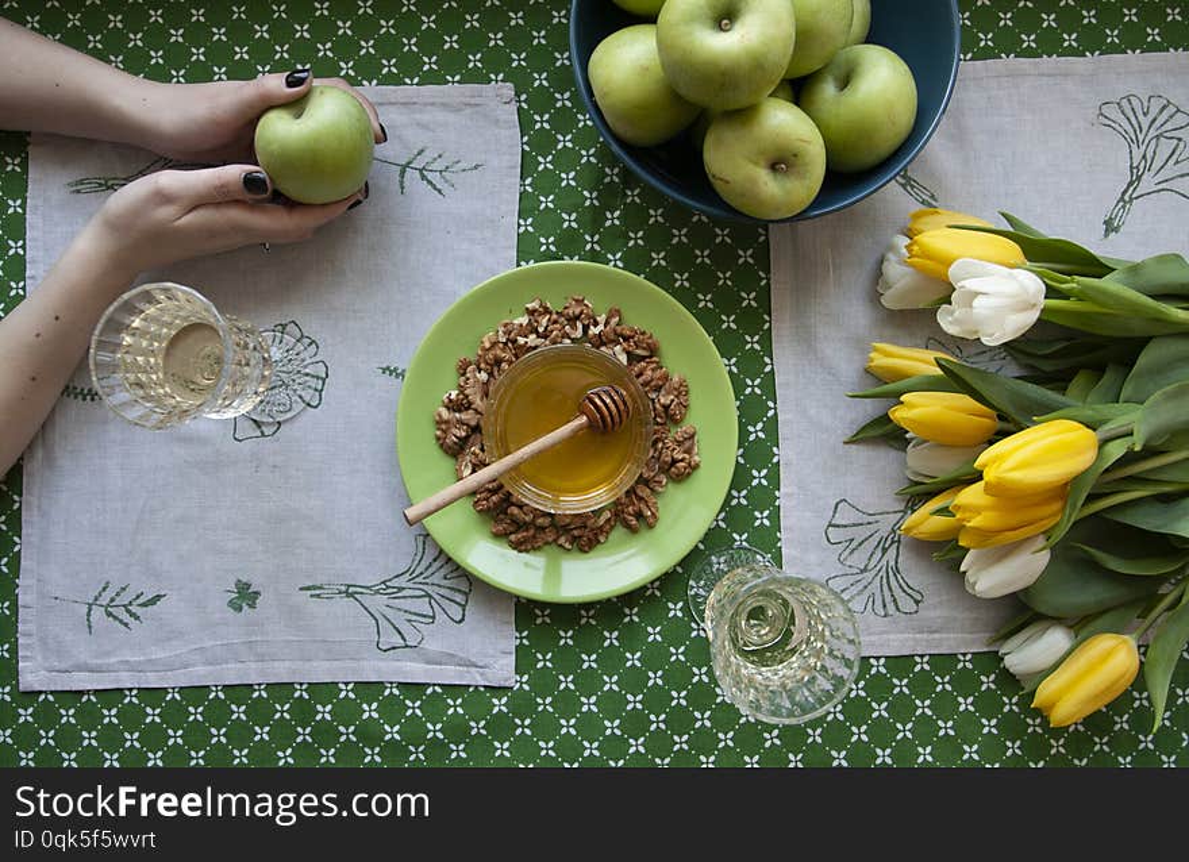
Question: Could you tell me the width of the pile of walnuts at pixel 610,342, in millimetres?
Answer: roughly 161 millimetres

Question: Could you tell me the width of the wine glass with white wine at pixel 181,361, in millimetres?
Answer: roughly 85 millimetres

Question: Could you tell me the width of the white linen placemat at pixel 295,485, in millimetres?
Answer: roughly 374 millimetres

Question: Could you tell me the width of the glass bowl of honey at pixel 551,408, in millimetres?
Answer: roughly 105 millimetres

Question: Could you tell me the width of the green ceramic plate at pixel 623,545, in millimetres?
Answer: roughly 216 millimetres

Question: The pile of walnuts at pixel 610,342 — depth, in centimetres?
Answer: roughly 100.3 centimetres

